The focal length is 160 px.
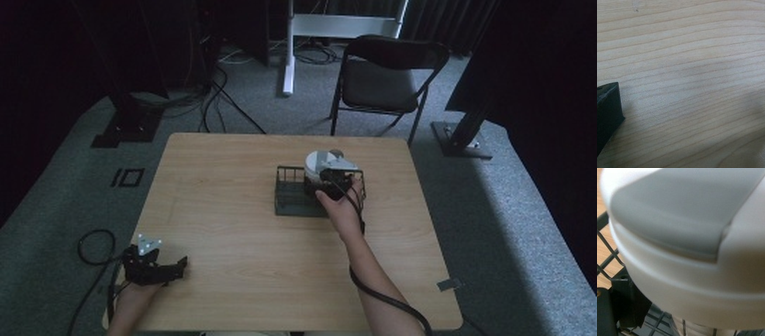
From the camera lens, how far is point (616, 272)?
0.230 meters

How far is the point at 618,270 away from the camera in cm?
23.2

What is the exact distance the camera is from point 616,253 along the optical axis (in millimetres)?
175

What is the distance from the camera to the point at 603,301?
0.065 metres
